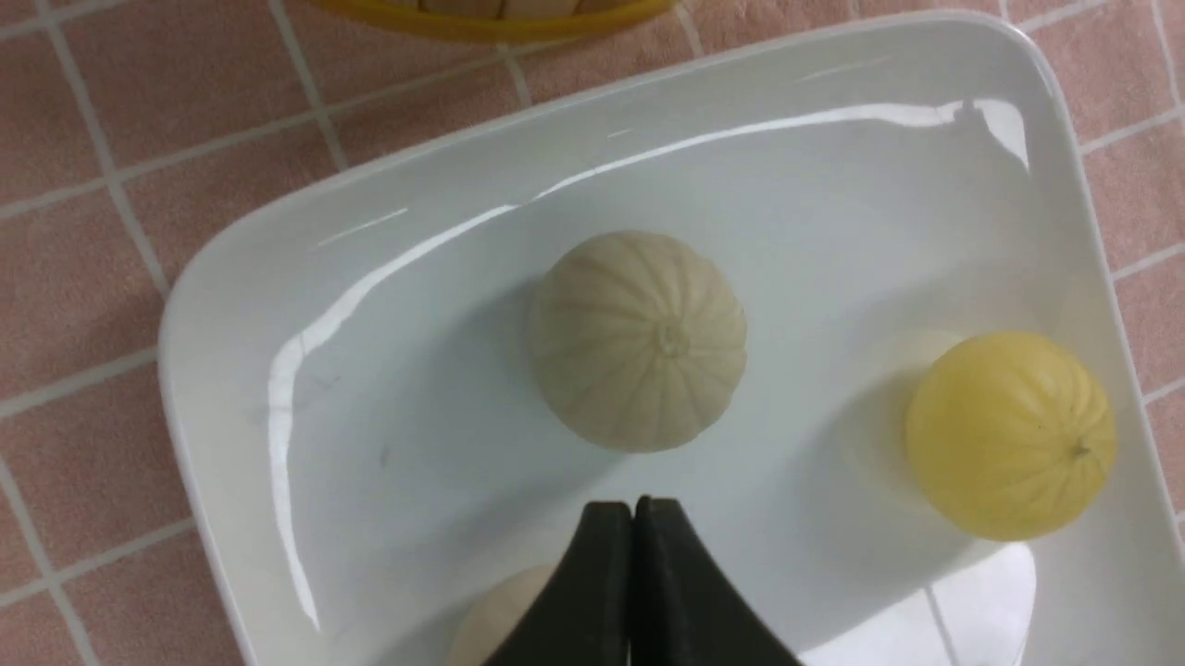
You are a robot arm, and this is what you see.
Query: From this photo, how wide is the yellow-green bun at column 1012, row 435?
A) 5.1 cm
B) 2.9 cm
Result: A
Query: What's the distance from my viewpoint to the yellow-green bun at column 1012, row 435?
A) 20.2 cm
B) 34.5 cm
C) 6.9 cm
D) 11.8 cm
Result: A
